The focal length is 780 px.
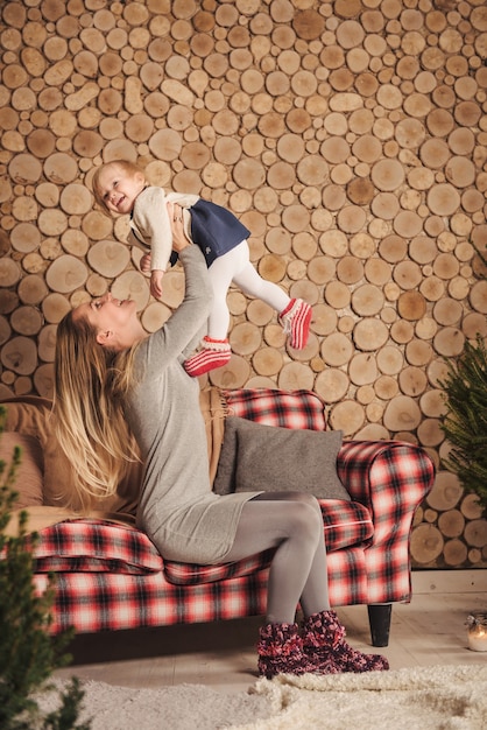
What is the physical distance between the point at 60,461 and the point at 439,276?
6.16 ft

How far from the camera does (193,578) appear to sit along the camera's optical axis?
2.27 m

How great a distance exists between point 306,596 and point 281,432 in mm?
760

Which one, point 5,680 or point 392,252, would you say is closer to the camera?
point 5,680

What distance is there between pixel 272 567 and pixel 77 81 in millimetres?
2278

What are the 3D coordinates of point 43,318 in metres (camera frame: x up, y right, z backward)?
(0.19, -0.84, -3.31)

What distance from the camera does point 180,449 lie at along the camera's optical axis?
2258 mm

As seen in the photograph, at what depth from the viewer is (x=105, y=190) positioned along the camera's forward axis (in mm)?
2443

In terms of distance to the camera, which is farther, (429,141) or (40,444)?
(429,141)

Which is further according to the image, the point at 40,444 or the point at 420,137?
the point at 420,137

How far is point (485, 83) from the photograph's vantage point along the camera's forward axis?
3582 millimetres

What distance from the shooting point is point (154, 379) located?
2.23 m

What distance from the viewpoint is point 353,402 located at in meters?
3.43

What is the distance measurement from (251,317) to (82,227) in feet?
2.68

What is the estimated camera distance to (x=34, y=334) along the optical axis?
3.30 m

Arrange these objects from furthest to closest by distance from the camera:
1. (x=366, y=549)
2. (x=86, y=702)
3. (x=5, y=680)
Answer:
(x=366, y=549), (x=86, y=702), (x=5, y=680)

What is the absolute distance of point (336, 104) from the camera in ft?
11.4

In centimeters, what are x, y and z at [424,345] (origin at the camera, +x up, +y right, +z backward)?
(9, 81, -349)

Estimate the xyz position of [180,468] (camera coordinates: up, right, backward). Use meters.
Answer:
(-0.30, -0.18, -2.25)

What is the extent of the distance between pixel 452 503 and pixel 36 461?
5.94 feet

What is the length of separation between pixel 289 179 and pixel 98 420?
1.60 metres

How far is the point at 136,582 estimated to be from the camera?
2285mm

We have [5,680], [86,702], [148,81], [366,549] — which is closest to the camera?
[5,680]
